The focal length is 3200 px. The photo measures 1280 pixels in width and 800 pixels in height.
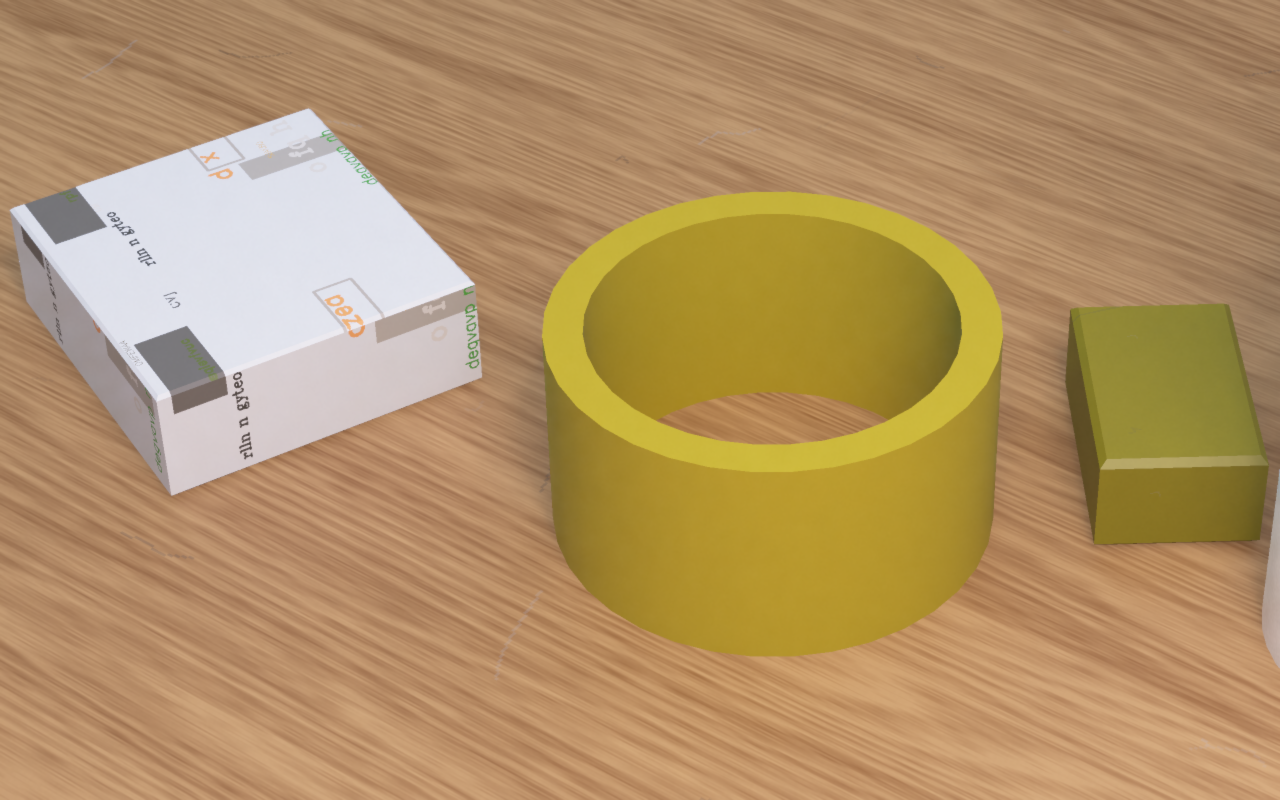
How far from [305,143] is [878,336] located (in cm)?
14.5

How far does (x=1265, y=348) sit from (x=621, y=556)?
0.165m

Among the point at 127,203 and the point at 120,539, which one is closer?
the point at 120,539

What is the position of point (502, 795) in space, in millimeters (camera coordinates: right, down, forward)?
(-26, 75, 608)

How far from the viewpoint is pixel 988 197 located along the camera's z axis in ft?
2.479

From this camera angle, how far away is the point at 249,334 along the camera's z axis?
677 mm

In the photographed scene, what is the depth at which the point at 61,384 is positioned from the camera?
710 mm

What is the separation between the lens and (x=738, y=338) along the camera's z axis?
2.266ft

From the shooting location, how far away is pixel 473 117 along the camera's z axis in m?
0.788

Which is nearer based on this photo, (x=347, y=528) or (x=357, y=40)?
(x=347, y=528)

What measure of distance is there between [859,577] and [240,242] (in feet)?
0.549

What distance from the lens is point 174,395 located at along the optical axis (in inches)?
26.12

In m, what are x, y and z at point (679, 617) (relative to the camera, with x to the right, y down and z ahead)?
(0.008, 0.043, 0.635)

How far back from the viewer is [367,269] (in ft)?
2.278

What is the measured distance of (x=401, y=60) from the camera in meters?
0.809

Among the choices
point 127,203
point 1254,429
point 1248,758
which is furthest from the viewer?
point 127,203

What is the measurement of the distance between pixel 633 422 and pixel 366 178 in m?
0.131
